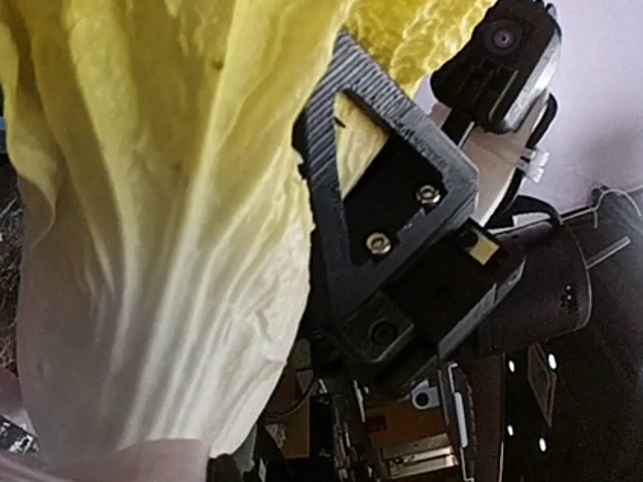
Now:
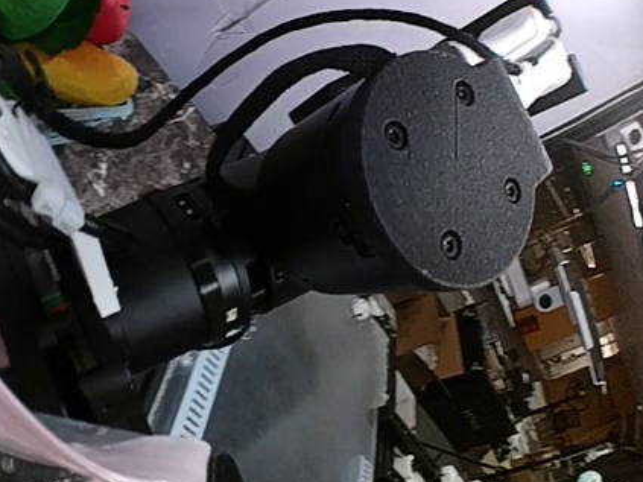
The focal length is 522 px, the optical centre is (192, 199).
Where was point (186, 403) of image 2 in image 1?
hidden
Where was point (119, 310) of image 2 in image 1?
moved
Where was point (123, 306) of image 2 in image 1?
moved
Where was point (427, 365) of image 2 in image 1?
[276, 443]
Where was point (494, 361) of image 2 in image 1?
[342, 450]
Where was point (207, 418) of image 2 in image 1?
hidden
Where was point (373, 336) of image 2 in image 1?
hidden
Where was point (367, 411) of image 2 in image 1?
hidden
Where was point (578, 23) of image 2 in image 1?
hidden
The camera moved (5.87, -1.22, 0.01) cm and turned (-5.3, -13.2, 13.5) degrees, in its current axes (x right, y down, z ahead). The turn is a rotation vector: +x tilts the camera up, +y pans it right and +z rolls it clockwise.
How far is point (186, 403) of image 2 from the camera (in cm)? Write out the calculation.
Same point in image 1: hidden, so can't triangulate
Depth ≈ 48.0 cm
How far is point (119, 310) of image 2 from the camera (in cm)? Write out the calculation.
Same point in image 1: it moved, so can't triangulate
Depth ≈ 15.2 cm
